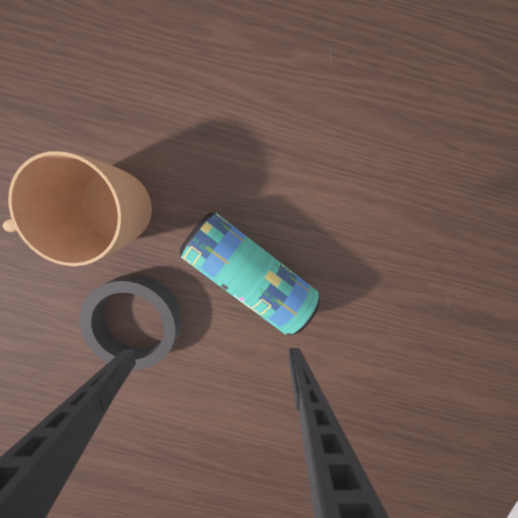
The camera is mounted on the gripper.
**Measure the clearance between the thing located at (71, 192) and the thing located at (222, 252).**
About 4 cm

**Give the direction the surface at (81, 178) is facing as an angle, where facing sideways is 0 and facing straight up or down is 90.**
About 9°

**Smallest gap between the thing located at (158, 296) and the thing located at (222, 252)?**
About 5 cm

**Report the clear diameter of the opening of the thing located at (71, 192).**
About 8 cm

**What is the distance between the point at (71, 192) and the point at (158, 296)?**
About 13 cm

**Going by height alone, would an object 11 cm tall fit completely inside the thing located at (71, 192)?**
No

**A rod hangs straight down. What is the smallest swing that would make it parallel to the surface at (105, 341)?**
About 0°

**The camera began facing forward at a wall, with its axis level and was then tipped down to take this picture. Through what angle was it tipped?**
About 77°

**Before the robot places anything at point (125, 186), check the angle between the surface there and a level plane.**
About 87°

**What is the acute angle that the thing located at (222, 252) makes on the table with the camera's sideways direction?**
About 38°

